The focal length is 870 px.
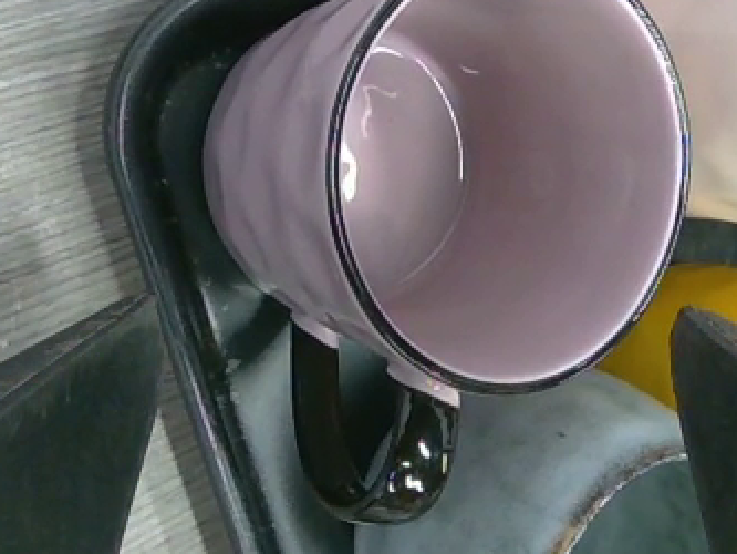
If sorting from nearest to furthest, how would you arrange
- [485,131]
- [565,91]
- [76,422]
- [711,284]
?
[76,422] → [565,91] → [485,131] → [711,284]

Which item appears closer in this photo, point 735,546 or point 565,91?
point 735,546

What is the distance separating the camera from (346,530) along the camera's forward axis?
10.13 inches

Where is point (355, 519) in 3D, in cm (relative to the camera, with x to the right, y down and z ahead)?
(-0.2, 4.9, 17.9)

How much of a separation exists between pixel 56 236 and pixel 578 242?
4.90 inches

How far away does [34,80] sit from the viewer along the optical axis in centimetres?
20.4

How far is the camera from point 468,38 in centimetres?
21.7

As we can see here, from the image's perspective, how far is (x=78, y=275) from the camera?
0.703 feet

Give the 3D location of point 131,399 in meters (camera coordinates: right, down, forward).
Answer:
(-0.036, 0.019, 0.137)

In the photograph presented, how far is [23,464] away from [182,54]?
132 mm

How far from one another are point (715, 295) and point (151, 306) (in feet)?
0.594

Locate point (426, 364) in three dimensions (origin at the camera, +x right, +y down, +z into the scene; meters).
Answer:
(0.011, 0.016, 0.161)

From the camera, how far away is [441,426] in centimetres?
17.7

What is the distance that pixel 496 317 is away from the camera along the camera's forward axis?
0.669 feet

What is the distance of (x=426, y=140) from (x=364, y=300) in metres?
0.104

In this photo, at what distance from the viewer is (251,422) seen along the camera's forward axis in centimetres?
23.9

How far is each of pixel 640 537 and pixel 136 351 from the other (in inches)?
6.81

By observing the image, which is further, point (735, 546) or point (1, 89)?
point (1, 89)

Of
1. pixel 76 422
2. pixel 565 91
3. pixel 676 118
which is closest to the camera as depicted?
pixel 76 422

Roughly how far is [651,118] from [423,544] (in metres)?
0.110

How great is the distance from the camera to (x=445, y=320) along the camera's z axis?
21.1 centimetres

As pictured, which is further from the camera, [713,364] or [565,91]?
[565,91]

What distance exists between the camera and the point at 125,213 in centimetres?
19.6
